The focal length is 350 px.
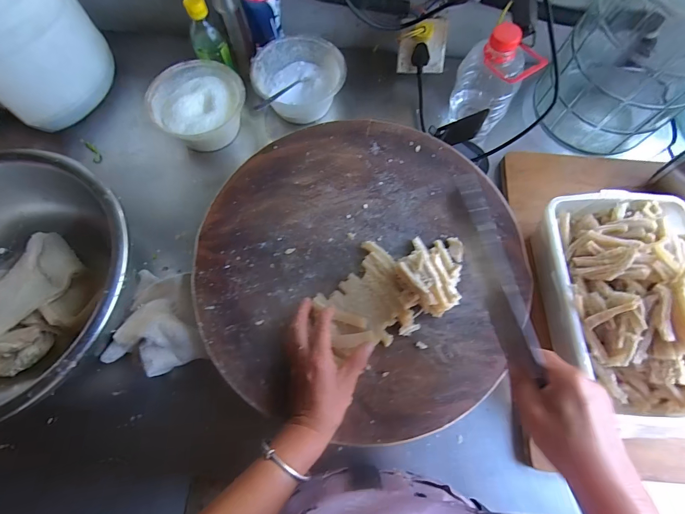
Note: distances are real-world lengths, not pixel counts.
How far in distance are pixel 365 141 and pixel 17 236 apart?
1.993 feet

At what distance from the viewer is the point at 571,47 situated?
556mm

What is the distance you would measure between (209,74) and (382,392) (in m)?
0.614

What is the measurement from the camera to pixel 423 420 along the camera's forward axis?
427 mm

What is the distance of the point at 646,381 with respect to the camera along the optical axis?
1.358 feet

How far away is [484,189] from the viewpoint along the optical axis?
53.2 centimetres

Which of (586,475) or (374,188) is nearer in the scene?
(586,475)

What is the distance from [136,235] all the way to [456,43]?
0.744 meters

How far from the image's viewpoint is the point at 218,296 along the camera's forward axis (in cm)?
47.2

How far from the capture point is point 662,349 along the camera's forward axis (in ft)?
1.308

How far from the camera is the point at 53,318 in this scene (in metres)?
0.512

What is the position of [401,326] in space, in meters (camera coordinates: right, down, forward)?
(0.078, 0.091, 0.457)

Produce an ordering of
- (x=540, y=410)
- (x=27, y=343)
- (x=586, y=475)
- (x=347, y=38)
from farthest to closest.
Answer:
(x=347, y=38), (x=27, y=343), (x=540, y=410), (x=586, y=475)

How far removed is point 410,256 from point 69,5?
695 millimetres

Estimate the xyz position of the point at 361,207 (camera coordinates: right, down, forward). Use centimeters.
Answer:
(2.9, -7.5, 52.6)

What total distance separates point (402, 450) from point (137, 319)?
0.408 metres

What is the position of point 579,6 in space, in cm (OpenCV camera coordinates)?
(37.3, -39.3, 54.7)

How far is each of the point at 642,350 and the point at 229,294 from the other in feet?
1.664

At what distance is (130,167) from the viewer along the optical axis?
65.4cm

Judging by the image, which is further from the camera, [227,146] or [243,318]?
[227,146]

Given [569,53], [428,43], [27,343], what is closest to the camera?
[27,343]

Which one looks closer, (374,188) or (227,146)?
(374,188)

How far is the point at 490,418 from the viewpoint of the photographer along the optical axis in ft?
1.595
